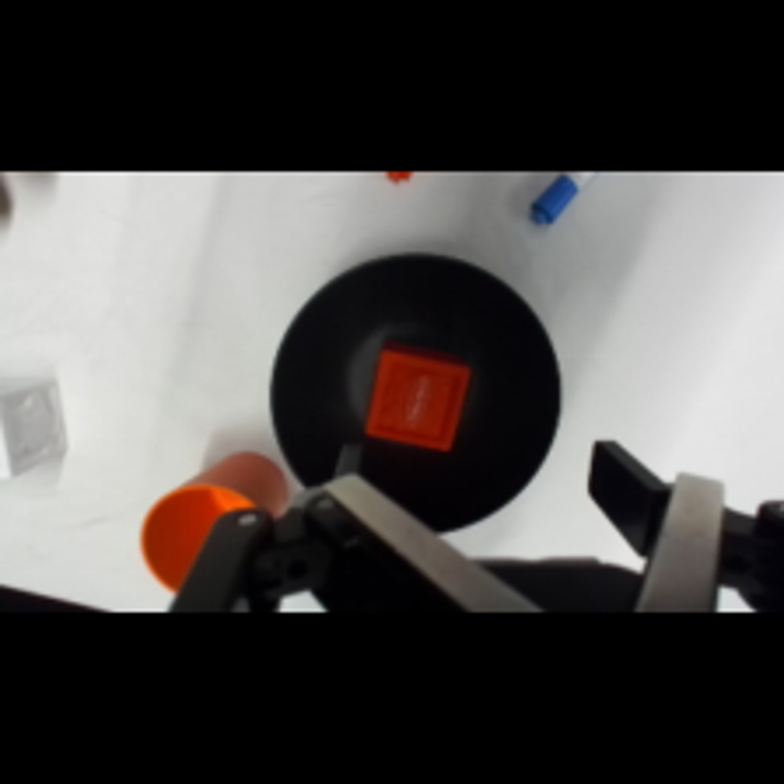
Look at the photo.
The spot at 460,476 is 3 cm above the work surface.
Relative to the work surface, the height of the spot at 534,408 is 5 cm.
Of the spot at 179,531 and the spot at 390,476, the spot at 179,531 is higher.
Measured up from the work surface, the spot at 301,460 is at 6 cm.
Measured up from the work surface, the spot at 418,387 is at 4 cm.
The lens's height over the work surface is 31 cm.
